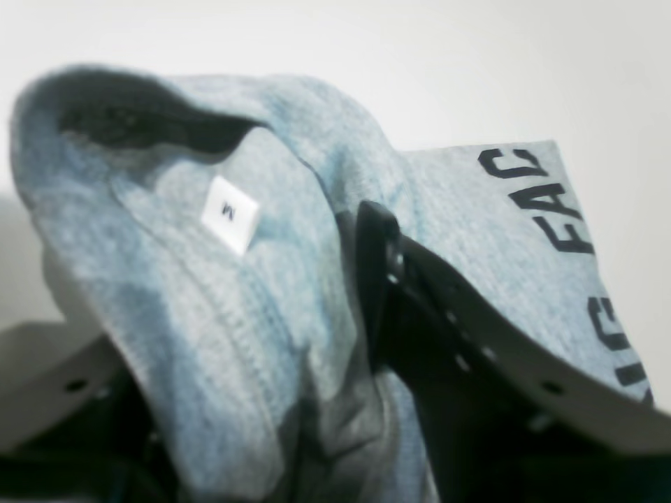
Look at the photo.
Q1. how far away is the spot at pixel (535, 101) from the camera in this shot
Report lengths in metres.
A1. approx. 0.206 m

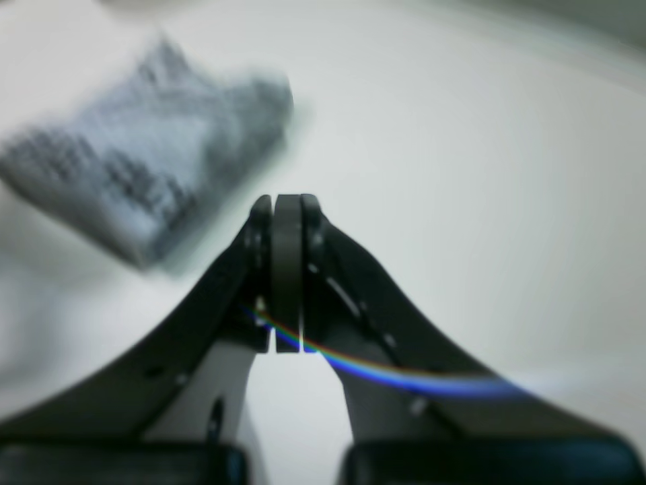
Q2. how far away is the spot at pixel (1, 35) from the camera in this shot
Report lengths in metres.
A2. approx. 0.392 m

